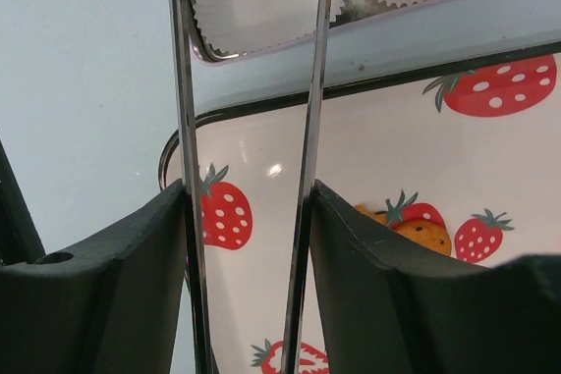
How far must the end effector move forward until its tips are level with the tray seen at (470, 162) (mm)? Tell me briefly.
I'd say 66 mm.
